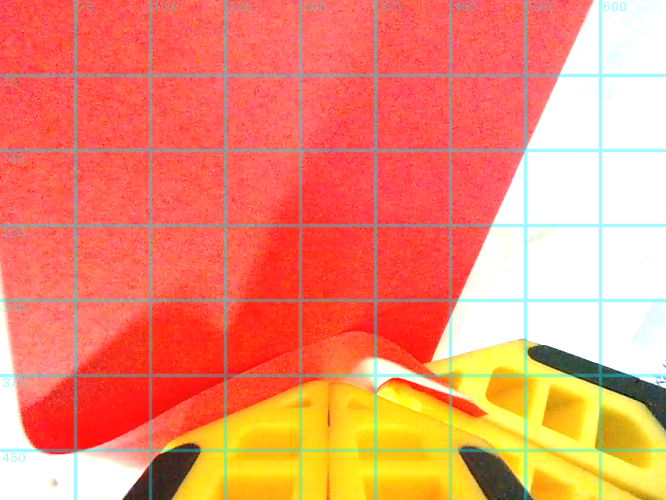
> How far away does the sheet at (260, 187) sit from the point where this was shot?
60 millimetres.
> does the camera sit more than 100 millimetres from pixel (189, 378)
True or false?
False.
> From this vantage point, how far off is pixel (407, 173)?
81 millimetres.
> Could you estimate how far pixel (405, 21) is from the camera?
64 millimetres.
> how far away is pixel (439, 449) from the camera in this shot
63 millimetres.
